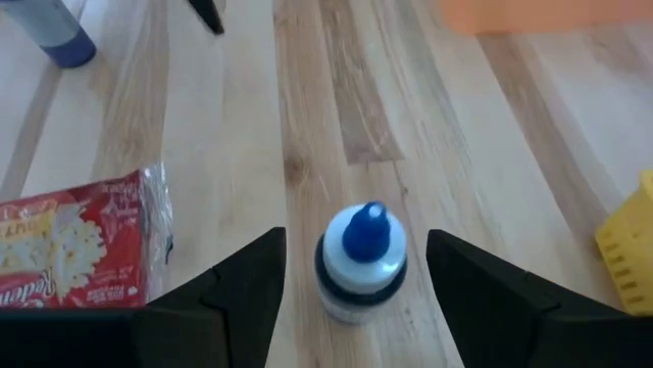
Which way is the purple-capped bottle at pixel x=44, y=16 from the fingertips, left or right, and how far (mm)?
Probably 220 mm to the left.

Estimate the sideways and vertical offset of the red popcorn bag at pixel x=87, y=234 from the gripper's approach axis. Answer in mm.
The alignment correction needed for the red popcorn bag at pixel x=87, y=234 in the gripper frame is 152 mm to the left and 38 mm down.

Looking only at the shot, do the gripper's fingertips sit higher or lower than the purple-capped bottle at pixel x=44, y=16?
The gripper's fingertips are lower in the shot.

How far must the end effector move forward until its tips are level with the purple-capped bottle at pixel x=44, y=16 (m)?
Estimated 0.175 m.

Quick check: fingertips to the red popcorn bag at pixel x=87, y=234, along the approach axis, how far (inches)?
2.9 in in the pointing direction.

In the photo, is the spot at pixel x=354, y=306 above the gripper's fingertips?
No.

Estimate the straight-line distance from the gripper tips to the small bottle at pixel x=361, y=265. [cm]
About 0.9 cm from the small bottle at pixel x=361, y=265.

